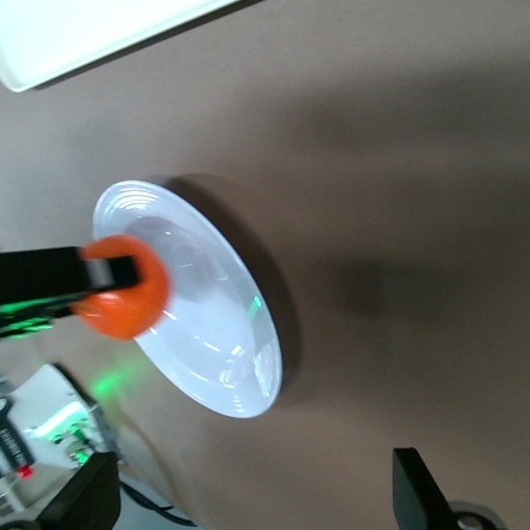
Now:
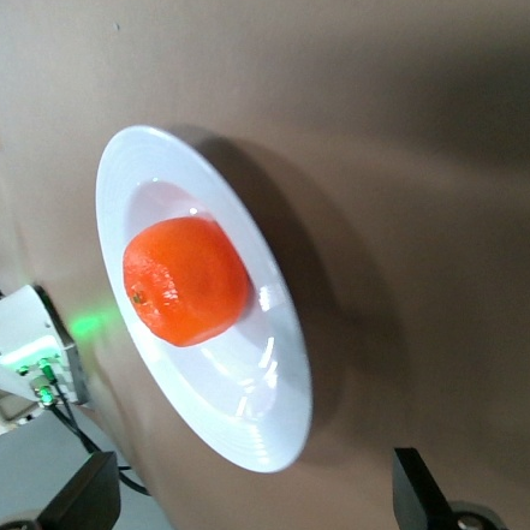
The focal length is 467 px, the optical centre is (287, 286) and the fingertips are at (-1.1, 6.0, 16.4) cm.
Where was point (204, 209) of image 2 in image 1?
[175, 225]
